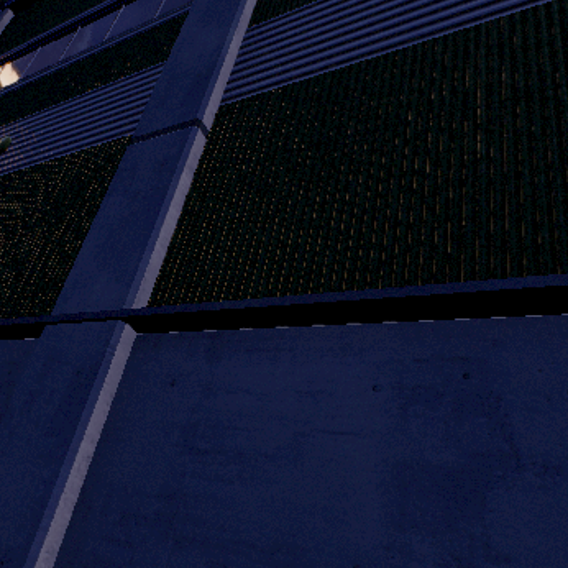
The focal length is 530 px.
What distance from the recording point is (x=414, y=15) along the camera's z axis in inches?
219

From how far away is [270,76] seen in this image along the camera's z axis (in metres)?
6.01

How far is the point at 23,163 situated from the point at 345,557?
280 inches

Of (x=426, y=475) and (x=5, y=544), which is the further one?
(x=5, y=544)

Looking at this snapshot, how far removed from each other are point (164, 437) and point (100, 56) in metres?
7.32

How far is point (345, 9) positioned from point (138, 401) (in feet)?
15.8

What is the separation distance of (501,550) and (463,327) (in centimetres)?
125

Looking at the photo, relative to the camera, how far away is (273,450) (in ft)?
10.8

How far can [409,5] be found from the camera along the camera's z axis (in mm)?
5715

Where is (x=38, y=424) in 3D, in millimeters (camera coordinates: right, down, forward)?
(-1965, 1125, 3852)

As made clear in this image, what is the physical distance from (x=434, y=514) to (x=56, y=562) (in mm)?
2492

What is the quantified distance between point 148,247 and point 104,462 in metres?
1.96

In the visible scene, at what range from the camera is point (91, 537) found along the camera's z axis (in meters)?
3.33

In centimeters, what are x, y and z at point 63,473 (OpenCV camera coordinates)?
(-160, 138, 350)

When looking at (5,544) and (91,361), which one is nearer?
(5,544)

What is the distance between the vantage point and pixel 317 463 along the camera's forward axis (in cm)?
314

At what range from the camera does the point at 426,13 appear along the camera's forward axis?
5.51 meters

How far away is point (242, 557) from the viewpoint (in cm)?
293

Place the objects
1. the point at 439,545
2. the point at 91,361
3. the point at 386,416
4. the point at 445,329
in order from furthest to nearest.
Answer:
the point at 91,361, the point at 445,329, the point at 386,416, the point at 439,545

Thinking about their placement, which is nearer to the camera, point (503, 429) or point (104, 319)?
point (503, 429)

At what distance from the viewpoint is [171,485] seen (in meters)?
3.37

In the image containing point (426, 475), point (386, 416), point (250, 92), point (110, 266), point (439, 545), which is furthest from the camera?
point (250, 92)

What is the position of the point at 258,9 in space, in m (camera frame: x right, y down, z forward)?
(-0.40, -3.51, 7.13)
